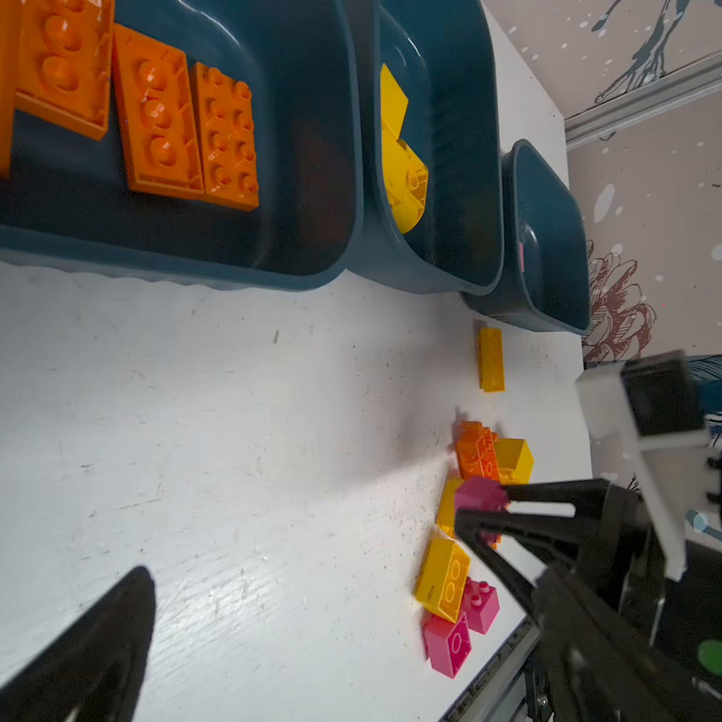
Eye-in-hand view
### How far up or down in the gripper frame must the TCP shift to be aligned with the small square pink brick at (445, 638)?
down 23.0cm

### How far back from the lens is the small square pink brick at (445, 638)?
~30.6cm

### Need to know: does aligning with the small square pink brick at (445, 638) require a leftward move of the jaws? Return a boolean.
false

